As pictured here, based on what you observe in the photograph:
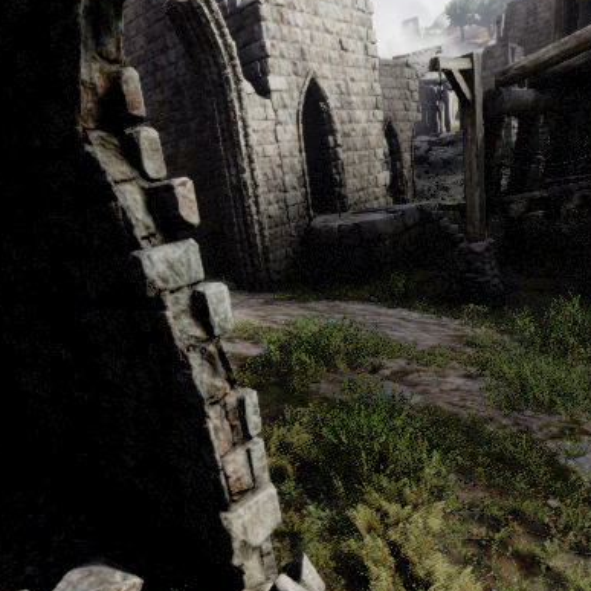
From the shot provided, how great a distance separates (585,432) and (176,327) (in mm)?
4866

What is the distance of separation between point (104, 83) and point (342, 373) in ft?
17.4

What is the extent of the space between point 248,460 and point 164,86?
1407 cm

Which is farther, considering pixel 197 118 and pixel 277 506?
pixel 197 118

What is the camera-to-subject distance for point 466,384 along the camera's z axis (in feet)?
23.4

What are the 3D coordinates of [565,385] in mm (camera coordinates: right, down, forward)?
(3293, 1139, 6648)

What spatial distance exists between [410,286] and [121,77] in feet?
29.2

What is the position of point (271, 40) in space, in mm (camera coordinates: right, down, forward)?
(-725, -6475, 12802)

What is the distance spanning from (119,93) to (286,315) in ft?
23.8

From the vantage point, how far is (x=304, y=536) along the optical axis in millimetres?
4276

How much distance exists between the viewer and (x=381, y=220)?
12625 mm

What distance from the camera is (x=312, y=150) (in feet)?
62.3

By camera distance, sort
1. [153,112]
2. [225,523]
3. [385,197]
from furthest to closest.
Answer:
[385,197] > [153,112] > [225,523]

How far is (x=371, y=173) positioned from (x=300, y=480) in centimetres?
1353

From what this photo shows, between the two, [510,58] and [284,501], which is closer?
[284,501]

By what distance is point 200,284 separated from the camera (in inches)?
145

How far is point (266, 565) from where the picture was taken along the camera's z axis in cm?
388

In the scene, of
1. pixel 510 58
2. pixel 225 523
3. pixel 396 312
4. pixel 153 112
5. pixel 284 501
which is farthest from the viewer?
pixel 510 58

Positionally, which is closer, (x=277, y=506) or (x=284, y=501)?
(x=277, y=506)

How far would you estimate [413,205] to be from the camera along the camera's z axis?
46.8 feet

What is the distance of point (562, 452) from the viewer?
5599mm

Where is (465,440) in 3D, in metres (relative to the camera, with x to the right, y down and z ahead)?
(1.85, 1.64, 5.80)

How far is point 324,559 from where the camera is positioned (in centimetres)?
419
